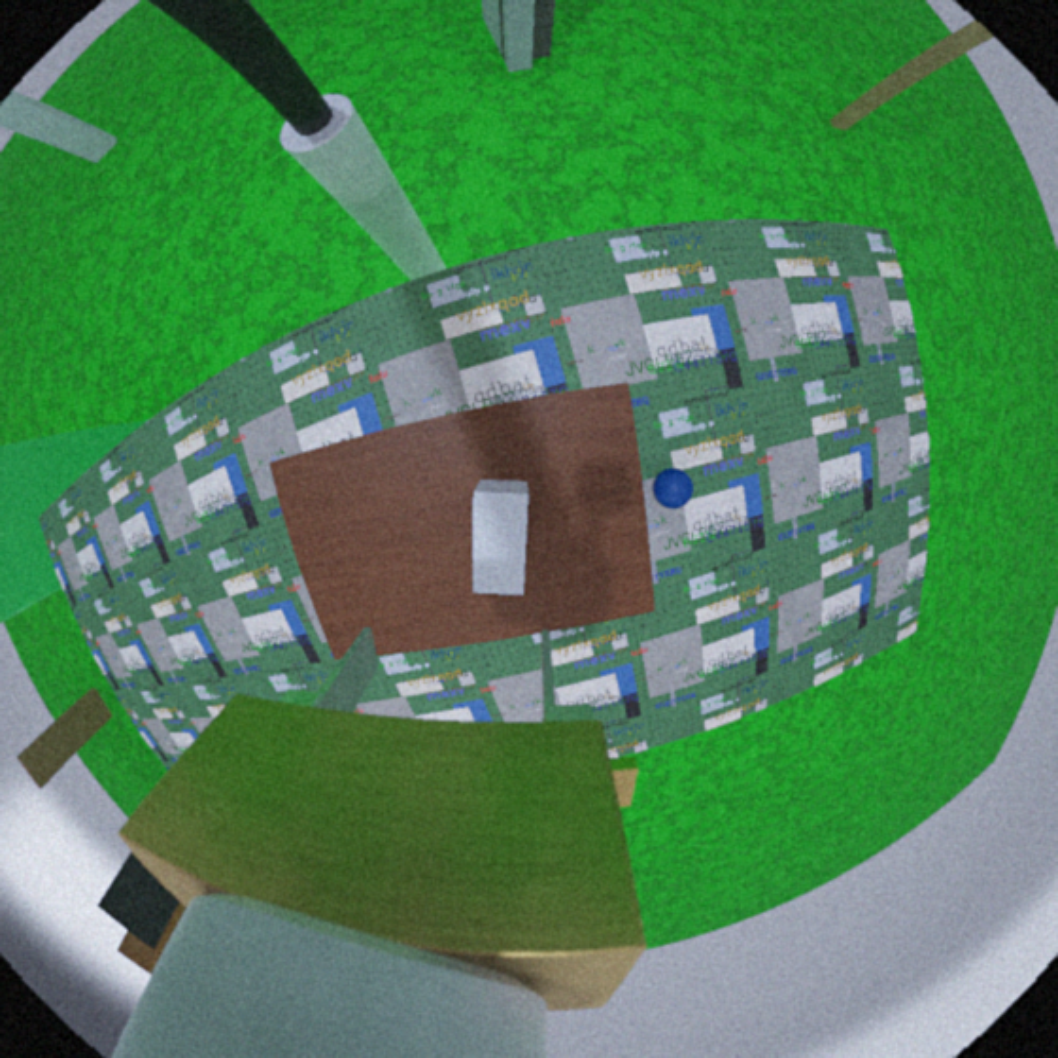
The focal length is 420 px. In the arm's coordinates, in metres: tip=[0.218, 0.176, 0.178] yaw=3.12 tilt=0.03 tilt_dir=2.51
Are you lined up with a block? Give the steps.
Block: pixel (499, 537)
Where the gripper would land: (487, 528)
Offset right in the image ≈ 0.009 m
Offset up in the image ≈ -0.008 m
Image right, in the arm's axes = (cos(yaw), sin(yaw)) = (cos(3.12), sin(3.12)) = (-1.000, 0.022)
Image up, in the arm's axes = (-sin(yaw), cos(yaw)) = (-0.022, -1.000)
Move = offset right × image right + offset up × image up = 0.009 × (-1.000, 0.022) + (-0.008) × (-0.022, -1.000) = (-0.009, 0.008) m
Goal = tip + move = (0.218, 0.176) + (-0.009, 0.008) = (0.209, 0.184) m
Distance to move = √((-0.009)² + 0.008²) = 0.012 m
Lined up (within 0.02 m)? 0.012 < 0.02, so yes
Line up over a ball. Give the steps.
Ball: pixel (673, 488)
Where the gripper would land: (487, 528)
Offset right in the image ≈ 0.168 m
Offset up in the image ≈ 0.027 m
Image right, in the arm's axes = (cos(yaw), sin(yaw)) = (cos(3.12), sin(3.12)) = (-1.000, 0.022)
Image up, in the arm's axes = (-sin(yaw), cos(yaw)) = (-0.022, -1.000)
Move = offset right × image right + offset up × image up = 0.168 × (-1.000, 0.022) + 0.027 × (-0.022, -1.000) = (-0.169, -0.023) m
Goal = tip + move = (0.218, 0.176) + (-0.169, -0.023) = (0.049, 0.153) m
Distance to move = √((-0.169)² + (-0.023)²) = 0.171 m
Lined up to begin with (within 0.02 m)? 0.171 ≥ 0.02, so no
